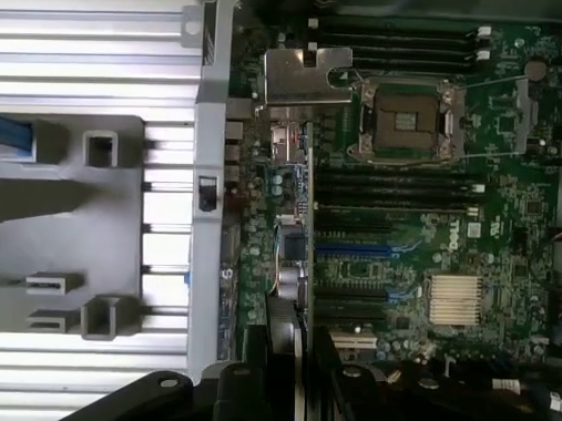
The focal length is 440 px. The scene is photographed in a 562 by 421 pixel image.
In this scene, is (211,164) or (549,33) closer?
(211,164)

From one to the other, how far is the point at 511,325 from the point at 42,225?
1.453 feet

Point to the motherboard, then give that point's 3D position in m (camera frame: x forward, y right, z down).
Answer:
(504, 139), at (0.397, 0.198, -0.064)

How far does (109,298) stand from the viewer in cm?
39.8

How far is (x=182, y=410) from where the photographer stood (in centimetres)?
9.5

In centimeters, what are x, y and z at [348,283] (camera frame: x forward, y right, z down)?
(39.8, 6.0, 6.5)

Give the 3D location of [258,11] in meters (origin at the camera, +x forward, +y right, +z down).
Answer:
(0.375, -0.019, -0.173)

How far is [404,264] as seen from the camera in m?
0.399

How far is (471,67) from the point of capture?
1.271 ft

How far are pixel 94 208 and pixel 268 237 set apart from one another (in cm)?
16.6

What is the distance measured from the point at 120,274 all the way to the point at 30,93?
0.628 ft

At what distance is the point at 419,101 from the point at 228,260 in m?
0.230

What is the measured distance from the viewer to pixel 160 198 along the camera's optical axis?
0.406m

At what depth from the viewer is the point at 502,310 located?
406mm

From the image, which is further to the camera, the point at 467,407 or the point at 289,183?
the point at 289,183

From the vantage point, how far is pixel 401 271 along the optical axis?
1.311ft

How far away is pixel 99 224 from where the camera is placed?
0.401 m

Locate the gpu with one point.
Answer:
(307, 268)

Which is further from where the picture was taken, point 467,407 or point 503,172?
point 503,172
